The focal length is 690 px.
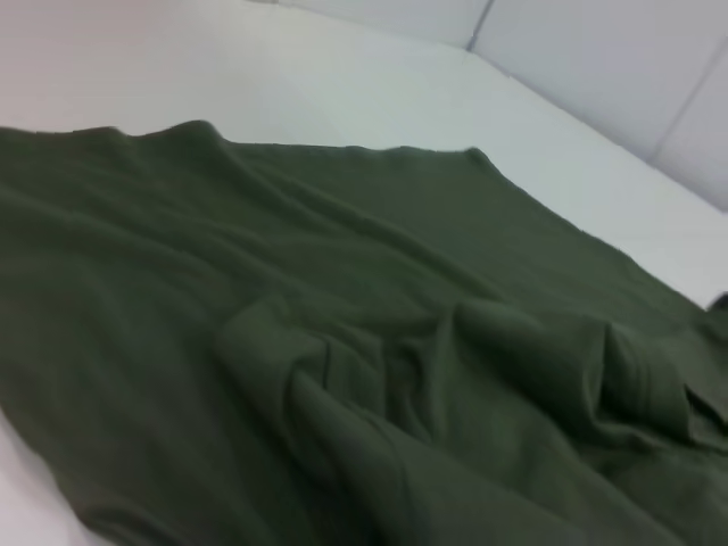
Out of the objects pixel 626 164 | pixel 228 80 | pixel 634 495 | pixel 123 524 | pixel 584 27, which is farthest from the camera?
pixel 584 27

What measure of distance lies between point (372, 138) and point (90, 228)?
34.4 cm

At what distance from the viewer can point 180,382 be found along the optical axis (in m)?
0.281

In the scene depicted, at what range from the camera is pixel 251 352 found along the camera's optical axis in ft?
1.022

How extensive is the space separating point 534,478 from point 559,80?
2.937 feet

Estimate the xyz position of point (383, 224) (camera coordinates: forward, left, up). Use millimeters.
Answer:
(470, -19, 36)

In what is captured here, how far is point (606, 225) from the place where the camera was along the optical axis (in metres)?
0.666

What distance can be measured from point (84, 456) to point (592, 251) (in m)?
0.453

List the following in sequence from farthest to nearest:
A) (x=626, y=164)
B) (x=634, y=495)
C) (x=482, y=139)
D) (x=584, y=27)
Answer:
(x=584, y=27) → (x=626, y=164) → (x=482, y=139) → (x=634, y=495)

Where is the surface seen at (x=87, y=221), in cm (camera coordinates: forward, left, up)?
(36.2, 14.0, 2.9)

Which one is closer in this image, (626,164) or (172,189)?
(172,189)

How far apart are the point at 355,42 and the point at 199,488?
0.788 m

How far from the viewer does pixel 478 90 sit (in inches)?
37.61

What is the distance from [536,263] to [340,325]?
224mm

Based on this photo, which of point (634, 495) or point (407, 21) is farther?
point (407, 21)

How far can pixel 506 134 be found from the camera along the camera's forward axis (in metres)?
0.822

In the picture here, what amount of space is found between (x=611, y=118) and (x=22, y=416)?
0.954 metres

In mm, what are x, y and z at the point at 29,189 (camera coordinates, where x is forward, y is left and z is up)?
(376, 176, 48)

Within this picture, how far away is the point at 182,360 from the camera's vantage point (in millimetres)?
293

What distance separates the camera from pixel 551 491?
30.5 centimetres

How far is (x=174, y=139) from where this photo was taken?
48.5 cm

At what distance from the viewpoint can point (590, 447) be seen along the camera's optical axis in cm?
35.0
